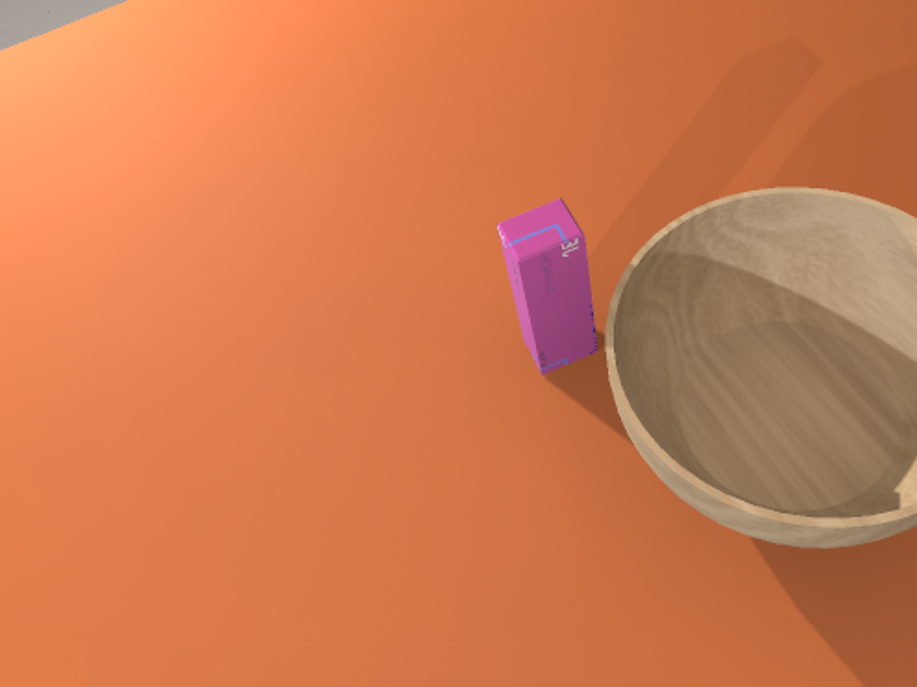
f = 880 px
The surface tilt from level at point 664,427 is 46 deg.
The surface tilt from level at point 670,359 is 45 deg.
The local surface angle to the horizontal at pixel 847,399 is 0 deg.
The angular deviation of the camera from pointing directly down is 34 deg.
